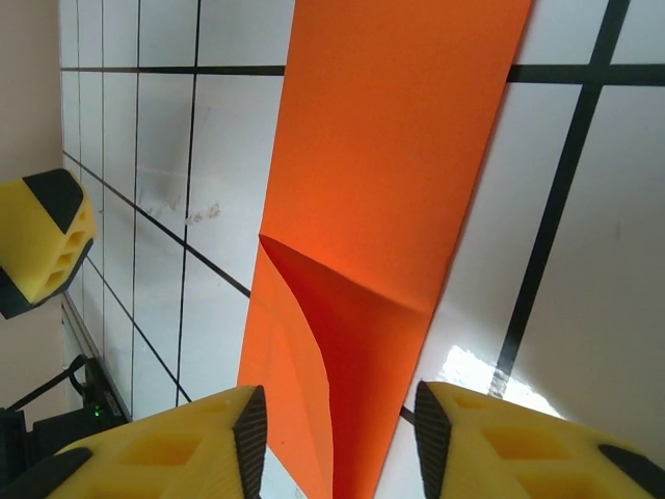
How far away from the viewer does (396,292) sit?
12.8 centimetres

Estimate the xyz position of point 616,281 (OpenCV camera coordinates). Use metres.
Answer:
(0.059, 0.006, 0.084)

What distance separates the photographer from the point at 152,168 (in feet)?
0.932

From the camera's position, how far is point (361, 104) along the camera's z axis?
0.133 metres

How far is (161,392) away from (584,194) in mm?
311

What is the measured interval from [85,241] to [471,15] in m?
0.188

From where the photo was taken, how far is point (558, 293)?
0.092m

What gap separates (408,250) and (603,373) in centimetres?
5.7

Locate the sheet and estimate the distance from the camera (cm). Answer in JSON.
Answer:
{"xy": [395, 177], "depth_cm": 12.5}

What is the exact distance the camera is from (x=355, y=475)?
0.488 ft

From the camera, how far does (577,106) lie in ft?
0.284

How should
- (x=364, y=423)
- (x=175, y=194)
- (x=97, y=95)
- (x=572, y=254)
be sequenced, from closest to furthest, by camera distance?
(x=572, y=254) → (x=364, y=423) → (x=175, y=194) → (x=97, y=95)

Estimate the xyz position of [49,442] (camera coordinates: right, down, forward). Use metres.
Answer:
(-0.255, 0.170, 0.367)

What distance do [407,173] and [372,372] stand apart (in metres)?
0.067

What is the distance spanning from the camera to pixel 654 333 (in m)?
0.080

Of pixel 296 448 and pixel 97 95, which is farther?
pixel 97 95

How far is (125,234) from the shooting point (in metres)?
0.347

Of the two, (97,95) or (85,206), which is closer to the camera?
(85,206)
